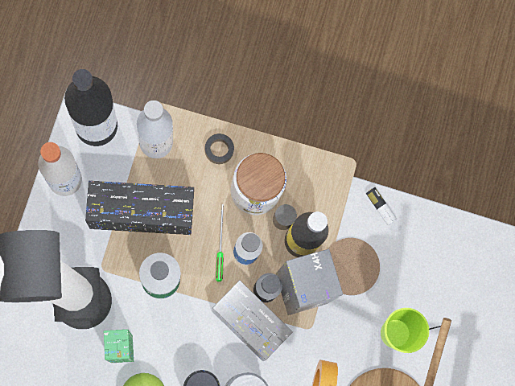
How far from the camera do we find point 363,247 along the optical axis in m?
1.95

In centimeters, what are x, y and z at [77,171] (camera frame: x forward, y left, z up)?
(185.7, 30.4, 3.6)

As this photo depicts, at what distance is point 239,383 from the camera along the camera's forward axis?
1.79 meters

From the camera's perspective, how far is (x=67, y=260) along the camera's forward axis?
6.285 ft

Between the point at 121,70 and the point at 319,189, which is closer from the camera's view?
the point at 319,189

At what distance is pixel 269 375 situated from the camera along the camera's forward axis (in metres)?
1.91

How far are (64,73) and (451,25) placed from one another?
3.172 feet

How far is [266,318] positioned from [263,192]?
214 mm

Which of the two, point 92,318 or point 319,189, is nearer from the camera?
point 92,318

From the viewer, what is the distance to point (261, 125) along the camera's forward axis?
2.67 metres

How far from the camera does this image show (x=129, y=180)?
6.389 ft

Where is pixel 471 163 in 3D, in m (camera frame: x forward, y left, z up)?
(2.695, -0.524, 0.072)

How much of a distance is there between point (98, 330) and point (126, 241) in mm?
162

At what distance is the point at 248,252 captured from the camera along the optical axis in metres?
1.82

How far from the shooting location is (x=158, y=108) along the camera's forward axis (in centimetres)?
173.7

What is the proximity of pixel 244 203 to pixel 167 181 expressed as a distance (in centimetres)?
16.5

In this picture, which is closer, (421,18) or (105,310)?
(105,310)

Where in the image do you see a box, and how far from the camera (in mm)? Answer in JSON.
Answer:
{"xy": [251, 321], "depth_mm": 1849}
